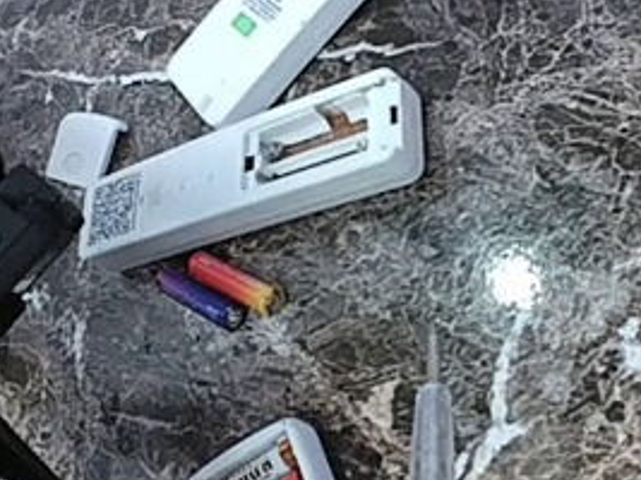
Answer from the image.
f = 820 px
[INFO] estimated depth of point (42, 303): 36.5 cm.
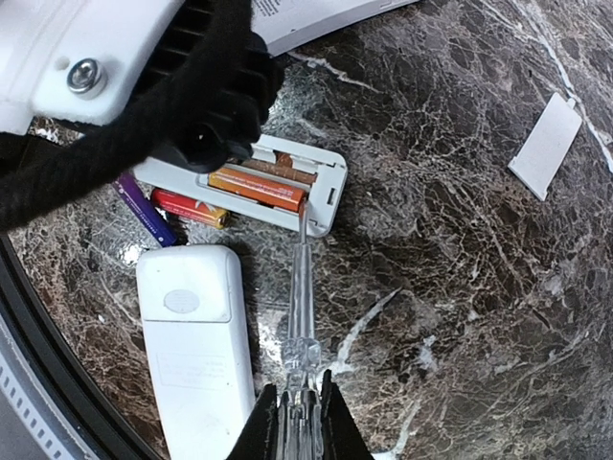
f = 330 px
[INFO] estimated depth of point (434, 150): 14.5 cm.
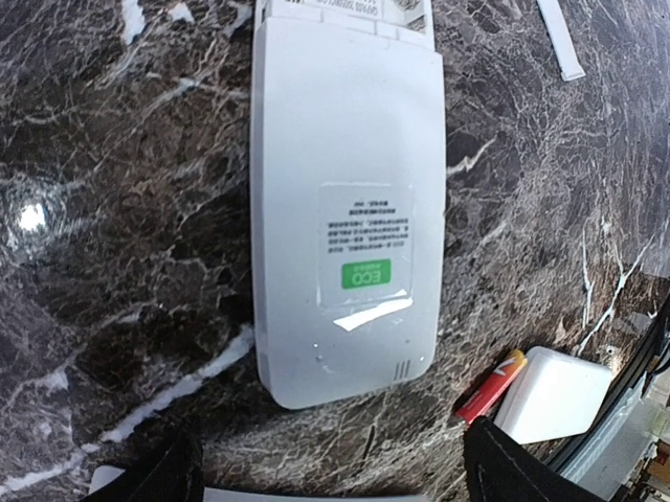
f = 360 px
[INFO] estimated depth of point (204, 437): 10.0 cm.
